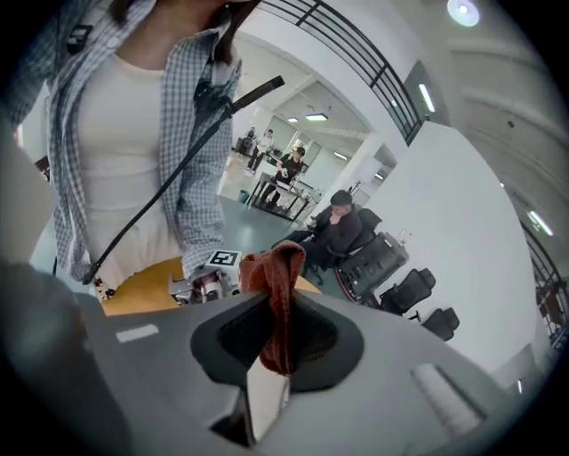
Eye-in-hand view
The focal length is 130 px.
How far does the camera sit from the point at x=339, y=216? (in feet)
Answer: 4.1
Say whether the point at x=231, y=225 sits closer to the lens than the cloth does. Yes or no?
Answer: no
